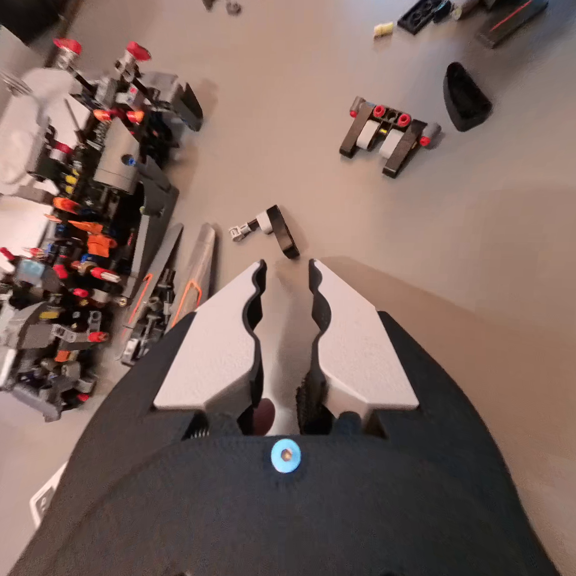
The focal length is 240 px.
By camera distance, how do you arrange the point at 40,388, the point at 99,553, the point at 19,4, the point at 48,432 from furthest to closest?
1. the point at 19,4
2. the point at 48,432
3. the point at 40,388
4. the point at 99,553

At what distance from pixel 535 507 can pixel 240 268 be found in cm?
19.4

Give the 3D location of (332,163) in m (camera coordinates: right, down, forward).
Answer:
(0.030, -0.084, 0.163)

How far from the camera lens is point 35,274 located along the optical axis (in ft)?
0.56

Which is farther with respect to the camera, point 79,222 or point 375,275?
point 79,222

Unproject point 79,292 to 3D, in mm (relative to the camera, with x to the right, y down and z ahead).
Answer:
(-144, 3, 168)

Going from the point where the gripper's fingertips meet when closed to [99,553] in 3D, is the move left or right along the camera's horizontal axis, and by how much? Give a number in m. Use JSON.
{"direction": "left", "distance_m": 0.030}

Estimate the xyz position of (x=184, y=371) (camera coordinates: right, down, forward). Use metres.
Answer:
(-0.030, 0.024, 0.071)

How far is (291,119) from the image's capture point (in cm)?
17.9

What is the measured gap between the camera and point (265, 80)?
192mm

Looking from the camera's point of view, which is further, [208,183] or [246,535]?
[208,183]

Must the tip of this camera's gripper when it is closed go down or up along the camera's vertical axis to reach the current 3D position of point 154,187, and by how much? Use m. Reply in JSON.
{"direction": "up", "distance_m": 0.059}

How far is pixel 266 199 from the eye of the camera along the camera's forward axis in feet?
0.57

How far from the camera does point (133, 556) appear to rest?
0.04 m

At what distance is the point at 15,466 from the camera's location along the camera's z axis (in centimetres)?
20.6

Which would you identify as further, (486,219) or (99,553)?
(486,219)

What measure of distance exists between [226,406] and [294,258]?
0.361ft

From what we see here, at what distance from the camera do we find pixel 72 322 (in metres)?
0.18

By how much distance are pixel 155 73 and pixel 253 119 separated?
3.24 inches

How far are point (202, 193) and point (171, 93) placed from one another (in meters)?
0.07

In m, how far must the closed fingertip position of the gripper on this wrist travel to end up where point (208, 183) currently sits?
0.10

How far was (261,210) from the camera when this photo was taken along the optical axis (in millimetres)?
175

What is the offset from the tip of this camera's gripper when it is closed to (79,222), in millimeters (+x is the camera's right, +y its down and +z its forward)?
(-154, -33, 27)

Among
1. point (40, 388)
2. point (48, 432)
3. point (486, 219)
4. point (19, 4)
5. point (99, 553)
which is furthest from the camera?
point (19, 4)

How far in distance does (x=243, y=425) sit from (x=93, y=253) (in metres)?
0.18

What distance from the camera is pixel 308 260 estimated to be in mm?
158

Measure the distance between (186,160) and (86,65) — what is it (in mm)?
210
